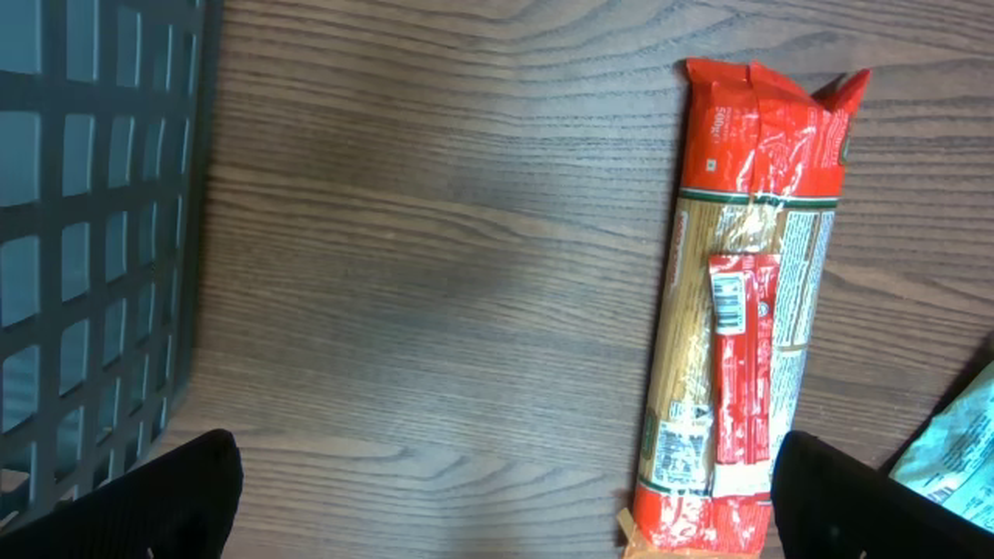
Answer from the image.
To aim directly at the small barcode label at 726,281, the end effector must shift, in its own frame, down.
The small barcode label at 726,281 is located 20 centimetres from the end effector's fingertips.
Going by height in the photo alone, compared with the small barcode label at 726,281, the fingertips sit lower.
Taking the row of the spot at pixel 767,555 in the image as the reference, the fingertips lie above it.
